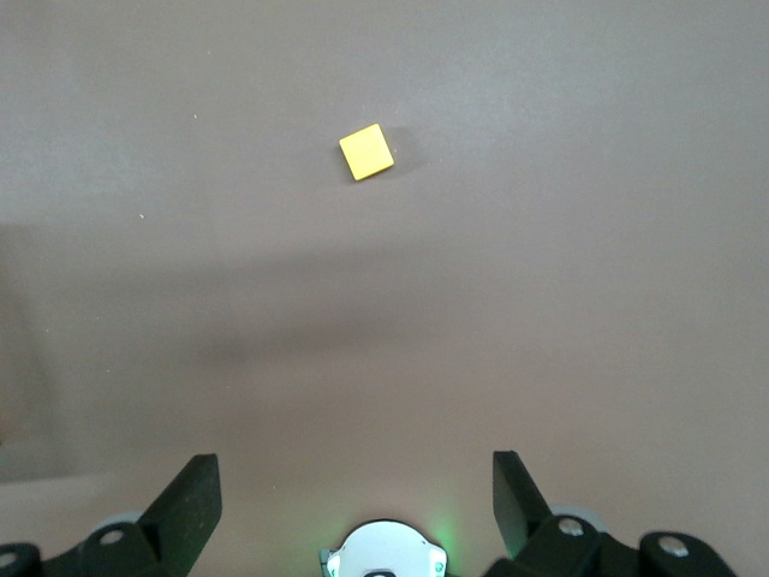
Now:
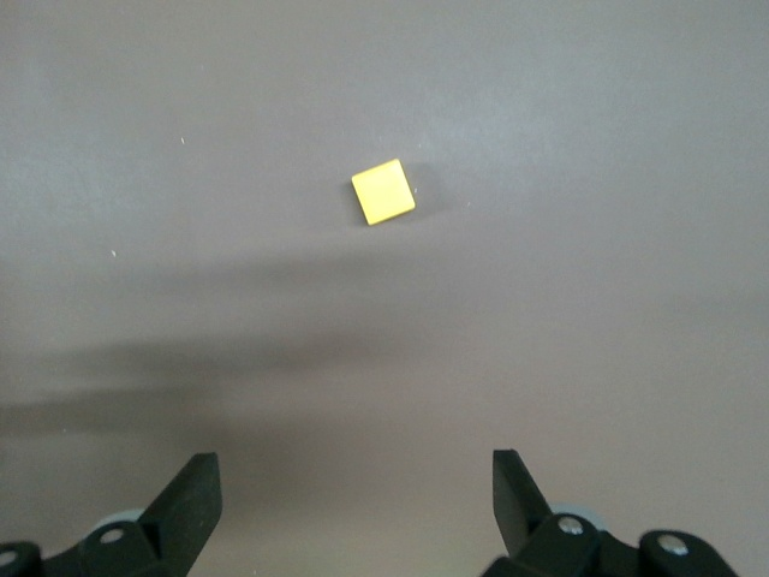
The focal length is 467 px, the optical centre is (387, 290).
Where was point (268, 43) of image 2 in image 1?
[264, 28]
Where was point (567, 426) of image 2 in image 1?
[534, 350]
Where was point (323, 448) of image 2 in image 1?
[327, 378]
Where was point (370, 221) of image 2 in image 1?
[357, 178]
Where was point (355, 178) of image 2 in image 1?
[342, 141]
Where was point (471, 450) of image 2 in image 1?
[453, 374]
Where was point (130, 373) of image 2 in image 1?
[160, 319]
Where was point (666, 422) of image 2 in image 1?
[619, 344]
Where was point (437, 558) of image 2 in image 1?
[428, 469]
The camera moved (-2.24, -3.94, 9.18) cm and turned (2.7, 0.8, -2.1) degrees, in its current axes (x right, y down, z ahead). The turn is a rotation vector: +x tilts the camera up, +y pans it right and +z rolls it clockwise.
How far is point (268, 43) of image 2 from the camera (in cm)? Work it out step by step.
Same point in image 1: (264, 28)
Lens distortion: small
Corrected for the turn = (264, 28) rotated by (-2.7, -0.8, 2.1) degrees = (269, 51)
Shift in y = 51 - 43 = 8 px, too small to triangulate
Depth ≈ 47.1 cm
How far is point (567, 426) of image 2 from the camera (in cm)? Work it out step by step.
Same point in image 1: (534, 350)
Lens distortion: small
Corrected for the turn = (534, 350) rotated by (-2.7, -0.8, 2.1) degrees = (525, 377)
Shift in y = 377 - 426 = -49 px
Pixels from centre = 377 - 290 = 87 px
Depth = (focal length × move down - pixels from centre × move ahead) / shift = (467 × (-3.94) - 87 × 9.18) / (-49) = (-1839.98 - 798.66) / (-49) = -2638.64 / (-49) = 53.8 cm
